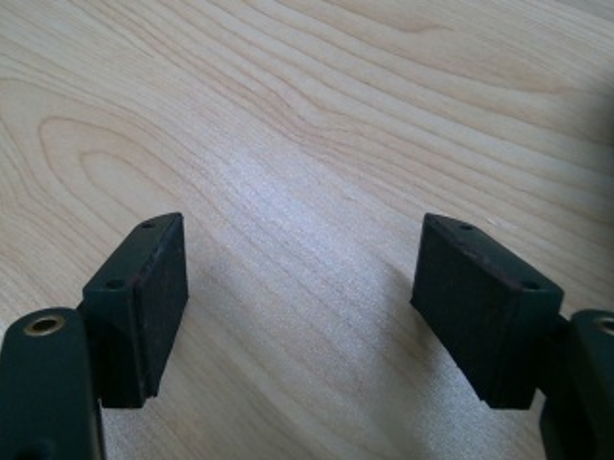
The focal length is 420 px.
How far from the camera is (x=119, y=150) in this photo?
126 mm

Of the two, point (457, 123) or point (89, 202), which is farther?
point (457, 123)

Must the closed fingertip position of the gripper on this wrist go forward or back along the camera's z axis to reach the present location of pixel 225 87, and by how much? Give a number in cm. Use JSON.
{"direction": "forward", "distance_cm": 2.9}

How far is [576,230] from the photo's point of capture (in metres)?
0.126

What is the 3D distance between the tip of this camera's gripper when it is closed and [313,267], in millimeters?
5

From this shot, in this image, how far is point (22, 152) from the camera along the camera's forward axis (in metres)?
0.122

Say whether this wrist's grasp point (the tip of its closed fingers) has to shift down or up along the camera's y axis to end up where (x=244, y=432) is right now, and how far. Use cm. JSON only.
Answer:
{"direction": "down", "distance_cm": 3.9}

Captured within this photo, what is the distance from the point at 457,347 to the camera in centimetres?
8.1

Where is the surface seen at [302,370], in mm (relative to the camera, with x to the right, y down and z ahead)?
(-1, 34, 100)

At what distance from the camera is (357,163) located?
131mm

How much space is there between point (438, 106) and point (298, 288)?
8.1 centimetres

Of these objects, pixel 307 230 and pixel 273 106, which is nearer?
pixel 307 230

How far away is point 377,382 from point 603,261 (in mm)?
73

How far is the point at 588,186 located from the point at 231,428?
0.124 meters

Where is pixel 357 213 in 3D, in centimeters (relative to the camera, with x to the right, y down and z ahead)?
(1.4, -0.5, 12.2)

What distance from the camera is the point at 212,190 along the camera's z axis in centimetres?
12.2

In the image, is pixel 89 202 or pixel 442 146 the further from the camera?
pixel 442 146

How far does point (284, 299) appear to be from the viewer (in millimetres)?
108

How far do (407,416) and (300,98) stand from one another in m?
0.101

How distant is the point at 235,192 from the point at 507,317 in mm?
79

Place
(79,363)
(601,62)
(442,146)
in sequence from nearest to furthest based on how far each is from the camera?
(79,363) → (442,146) → (601,62)

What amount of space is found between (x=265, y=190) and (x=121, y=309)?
68 millimetres

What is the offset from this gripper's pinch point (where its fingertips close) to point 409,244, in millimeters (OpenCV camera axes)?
(30, -2, 6)

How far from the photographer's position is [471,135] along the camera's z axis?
0.459ft

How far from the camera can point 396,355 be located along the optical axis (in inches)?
4.08

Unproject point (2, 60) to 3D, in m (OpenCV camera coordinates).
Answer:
(-0.110, -0.062, 0.140)

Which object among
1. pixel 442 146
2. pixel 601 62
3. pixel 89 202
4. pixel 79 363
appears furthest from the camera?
pixel 601 62
